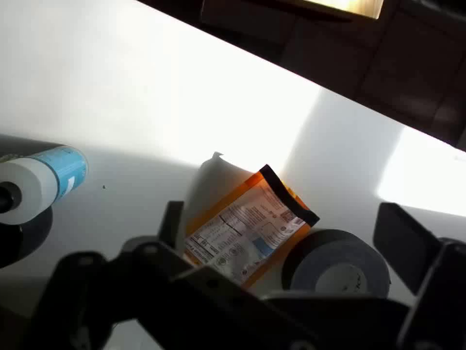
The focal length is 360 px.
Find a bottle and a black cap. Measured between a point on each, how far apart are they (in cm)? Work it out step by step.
Bottle: pixel (25, 183), depth ≈ 34.3 cm
Black cap: pixel (1, 200), depth ≈ 31.9 cm
Offset in the image plane ≈ 1.7 cm
Depth offset = 34.3 − 31.9 = 2.4 cm
Distance = √(offset in the image plane² + depth offset²) = √(1.7² + 2.4²) = 2.9 cm
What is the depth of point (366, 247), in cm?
53.7
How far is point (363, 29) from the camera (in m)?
1.452
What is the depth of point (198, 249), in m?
0.550
